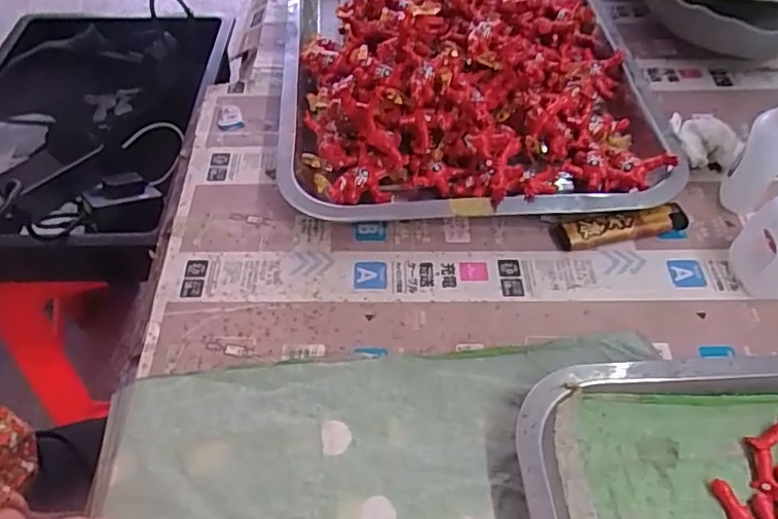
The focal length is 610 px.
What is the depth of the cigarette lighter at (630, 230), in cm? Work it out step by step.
Opposite edges: (556, 236), (687, 217)
True span ~ 8.2 cm
Span in the image = sqrt((687 - 556)**2 + (236 - 217)**2) = 132 px
Depth = focal length * true span / span in the image = 610 * 8.2 / 132 = 37.9 cm
